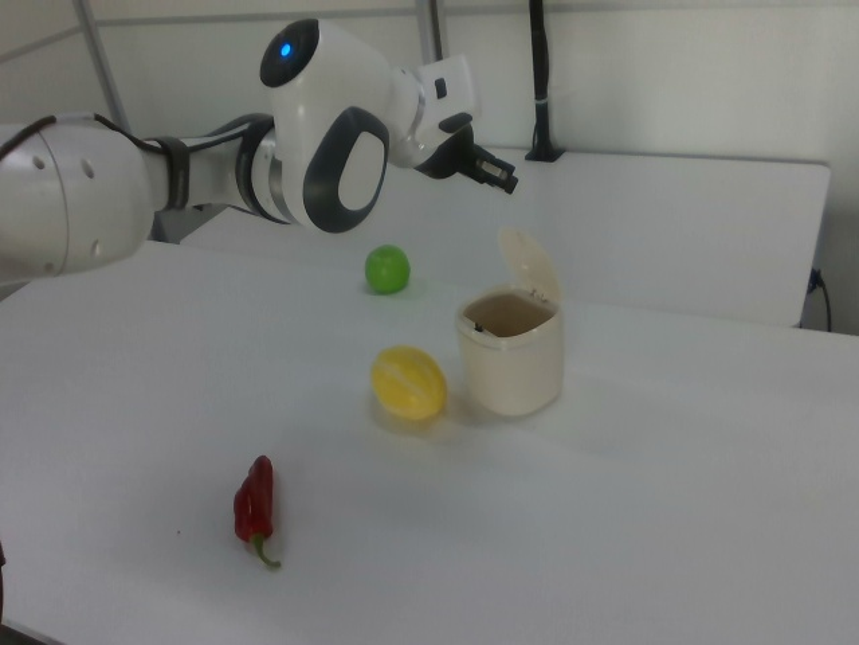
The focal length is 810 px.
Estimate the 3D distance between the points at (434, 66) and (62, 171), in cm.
38.3
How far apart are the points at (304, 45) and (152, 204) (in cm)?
19.9
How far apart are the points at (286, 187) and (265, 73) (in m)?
0.100
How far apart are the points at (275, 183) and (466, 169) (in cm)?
24.2
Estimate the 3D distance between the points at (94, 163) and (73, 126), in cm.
3.8
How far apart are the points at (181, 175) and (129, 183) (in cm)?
16.1
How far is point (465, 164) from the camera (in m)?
0.862
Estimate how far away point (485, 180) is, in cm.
92.4
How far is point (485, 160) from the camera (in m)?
0.876
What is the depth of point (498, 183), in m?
0.876
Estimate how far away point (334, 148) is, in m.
0.711
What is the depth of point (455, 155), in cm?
84.6
